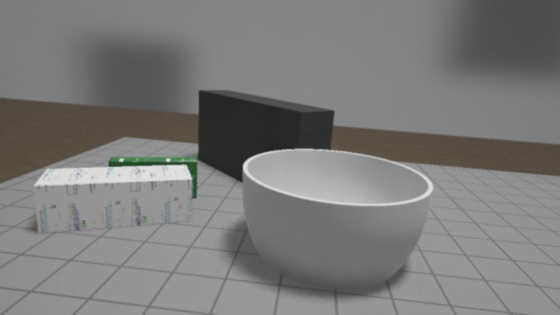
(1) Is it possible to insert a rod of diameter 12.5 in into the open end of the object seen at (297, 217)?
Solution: No
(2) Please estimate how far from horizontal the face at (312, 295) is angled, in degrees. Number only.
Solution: 0
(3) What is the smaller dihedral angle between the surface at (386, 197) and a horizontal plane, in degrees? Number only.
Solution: 81
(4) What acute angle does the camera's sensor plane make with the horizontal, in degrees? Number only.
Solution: 76
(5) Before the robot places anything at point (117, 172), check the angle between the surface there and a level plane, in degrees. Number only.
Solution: 0
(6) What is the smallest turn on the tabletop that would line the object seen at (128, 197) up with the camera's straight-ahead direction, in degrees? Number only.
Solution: 69
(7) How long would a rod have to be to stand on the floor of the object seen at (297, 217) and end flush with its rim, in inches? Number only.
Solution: 2.9
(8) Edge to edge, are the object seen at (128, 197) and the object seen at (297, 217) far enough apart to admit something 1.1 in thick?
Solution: Yes
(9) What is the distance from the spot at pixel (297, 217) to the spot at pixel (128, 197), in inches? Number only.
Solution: 7.3
